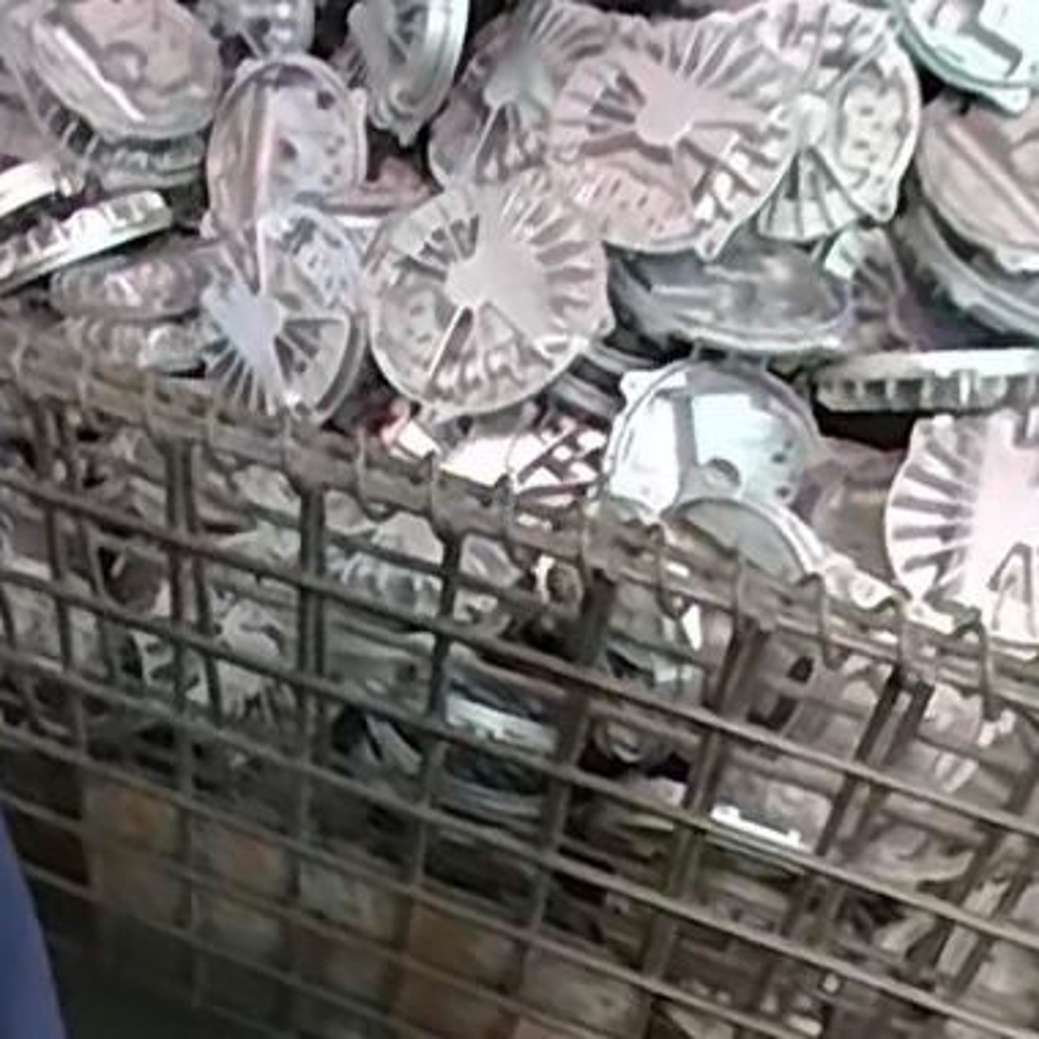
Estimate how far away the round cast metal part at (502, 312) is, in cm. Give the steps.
Opposite edges: (486, 185), (486, 414)
Actual span ≈ 10.2 cm
Span in the image = 414 - 185 = 229 px
Focal length ≈ 1640 px
Depth = focal length * actual span / span in the image = 1640 * 10.2 / 229 = 73.0 cm
